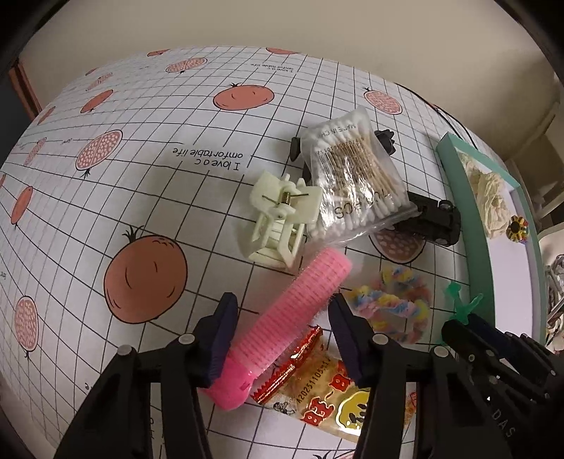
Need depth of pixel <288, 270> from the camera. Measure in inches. around 5.6 inches
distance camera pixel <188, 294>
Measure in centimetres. around 12.8 centimetres
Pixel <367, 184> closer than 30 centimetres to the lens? yes
